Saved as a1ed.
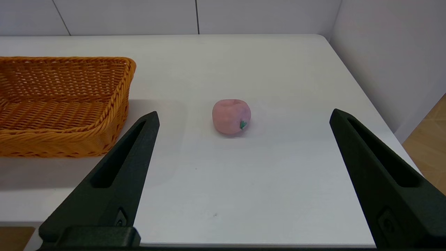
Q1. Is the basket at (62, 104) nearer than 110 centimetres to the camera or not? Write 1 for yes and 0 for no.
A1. 1

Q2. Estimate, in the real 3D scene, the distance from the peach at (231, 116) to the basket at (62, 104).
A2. 35.1 centimetres.

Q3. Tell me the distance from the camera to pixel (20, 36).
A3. 71.0 centimetres.

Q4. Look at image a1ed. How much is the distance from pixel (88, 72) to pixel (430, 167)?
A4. 118.5 centimetres.

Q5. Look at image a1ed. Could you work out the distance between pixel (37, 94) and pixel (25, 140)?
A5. 19.8 centimetres.

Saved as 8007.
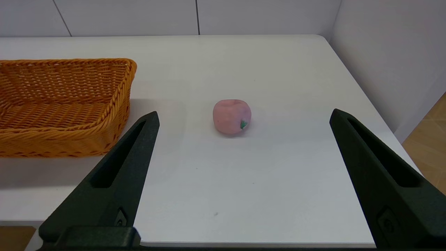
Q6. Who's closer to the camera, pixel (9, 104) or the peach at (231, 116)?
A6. The peach at (231, 116).

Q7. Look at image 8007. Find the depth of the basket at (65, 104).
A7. 45.6 centimetres.

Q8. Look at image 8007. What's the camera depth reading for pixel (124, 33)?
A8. 68.9 centimetres.

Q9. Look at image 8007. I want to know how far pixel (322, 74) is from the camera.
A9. 51.5 centimetres.

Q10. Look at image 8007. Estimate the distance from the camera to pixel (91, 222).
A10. 6.4 centimetres.

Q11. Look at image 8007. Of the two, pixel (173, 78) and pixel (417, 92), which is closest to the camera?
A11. Pixel (417, 92).

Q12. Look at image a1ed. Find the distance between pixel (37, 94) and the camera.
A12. 45.2 centimetres.

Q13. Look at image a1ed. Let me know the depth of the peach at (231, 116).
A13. 36.0 centimetres.

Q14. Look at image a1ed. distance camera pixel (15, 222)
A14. 29.2 centimetres.

